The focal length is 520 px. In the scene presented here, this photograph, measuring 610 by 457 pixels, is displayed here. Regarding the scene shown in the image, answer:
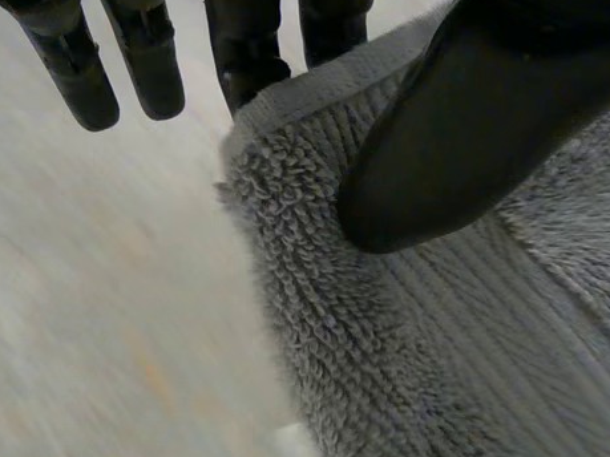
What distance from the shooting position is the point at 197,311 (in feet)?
1.832

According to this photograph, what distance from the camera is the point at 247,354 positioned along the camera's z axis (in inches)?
21.26

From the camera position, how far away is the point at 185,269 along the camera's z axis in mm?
576

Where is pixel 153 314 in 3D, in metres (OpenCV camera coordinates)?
(-0.163, 0.093, 0.559)

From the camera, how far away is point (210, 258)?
1.900ft

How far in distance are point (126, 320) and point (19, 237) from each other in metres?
0.163

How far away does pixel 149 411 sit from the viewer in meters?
0.523

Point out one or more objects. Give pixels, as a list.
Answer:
- towel [489, 405]

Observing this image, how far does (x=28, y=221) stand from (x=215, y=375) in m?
0.282

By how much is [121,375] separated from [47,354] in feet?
0.278

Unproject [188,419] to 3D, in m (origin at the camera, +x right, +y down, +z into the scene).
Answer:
(-0.118, 0.193, 0.518)

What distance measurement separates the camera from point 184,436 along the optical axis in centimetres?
51.2

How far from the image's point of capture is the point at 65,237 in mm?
593

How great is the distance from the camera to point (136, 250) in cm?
58.5

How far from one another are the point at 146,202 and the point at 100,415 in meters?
0.236
